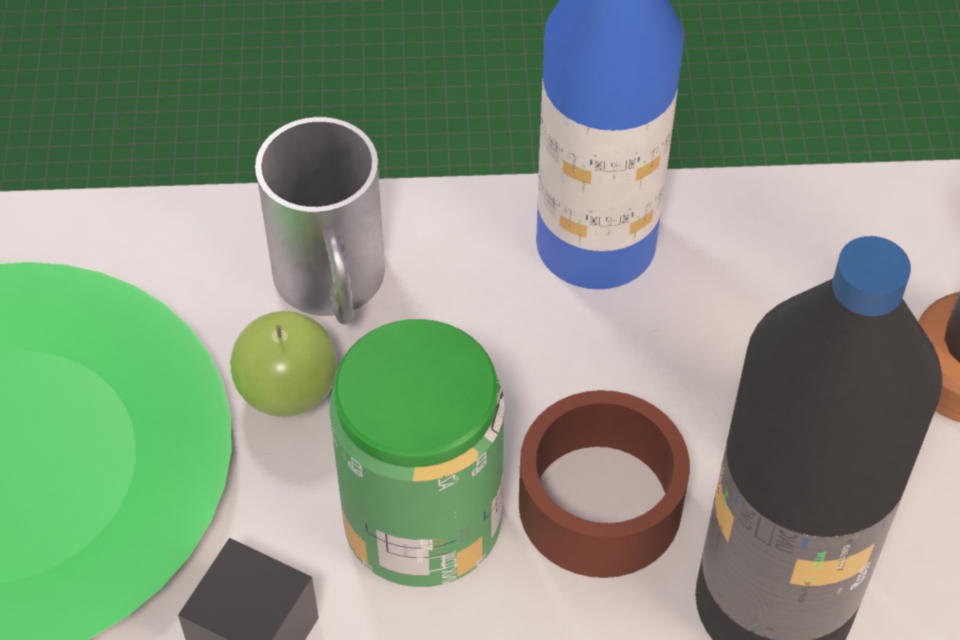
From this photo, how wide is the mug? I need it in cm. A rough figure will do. I'd put it at 7 cm.
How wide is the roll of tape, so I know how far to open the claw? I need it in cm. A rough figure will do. It's about 9 cm across.
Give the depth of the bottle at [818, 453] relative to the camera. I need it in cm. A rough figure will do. 81 cm, roughly.
